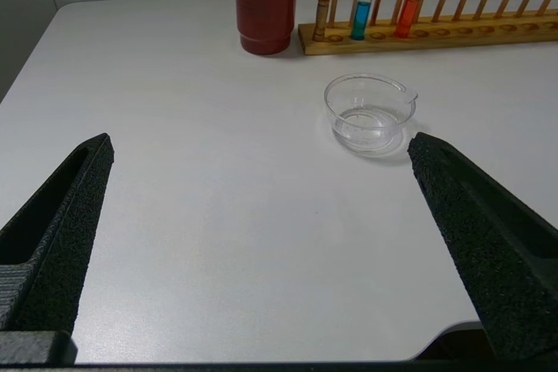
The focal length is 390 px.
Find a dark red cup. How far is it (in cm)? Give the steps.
Pixel: (267, 5)
Opposite edges: (237, 11), (294, 11)
Size in pixels = 294 - 237 = 57 px
Actual size ≈ 7.3 cm
Distance from the camera = focal length × actual size / size in pixels = 390 × 7.3 / 57 = 49.9 cm
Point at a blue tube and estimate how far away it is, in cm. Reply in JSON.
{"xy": [363, 6], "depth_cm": 48.0}
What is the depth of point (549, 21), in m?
0.508
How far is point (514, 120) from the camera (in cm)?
40.1
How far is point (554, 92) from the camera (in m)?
0.427
